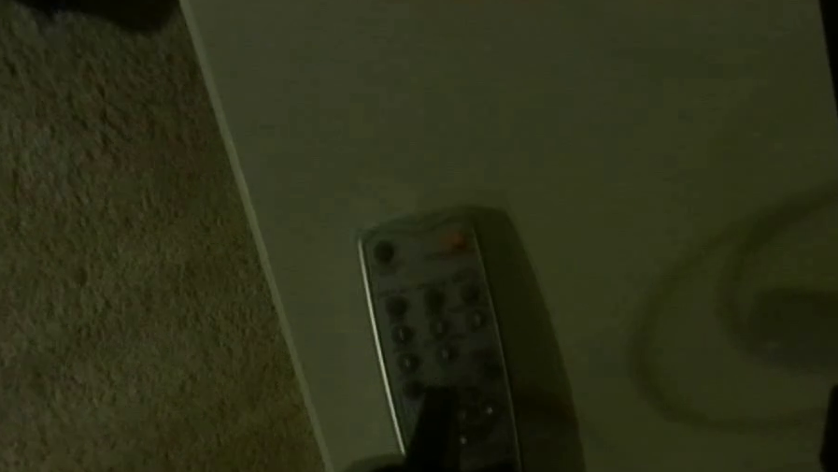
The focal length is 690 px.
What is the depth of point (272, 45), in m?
0.248
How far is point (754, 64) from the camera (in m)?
0.298
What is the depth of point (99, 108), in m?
0.866
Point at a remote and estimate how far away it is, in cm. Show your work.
Location: (433, 314)
Edge pixels: (384, 382), (504, 359)
Span in pixels = √((504 − 384)² + (382 − 359)²) = 122 px
Actual span ≈ 4.5 cm
Depth = focal length × actual span ÷ span in pixels = 690 × 4.5 ÷ 122 = 25.5 cm
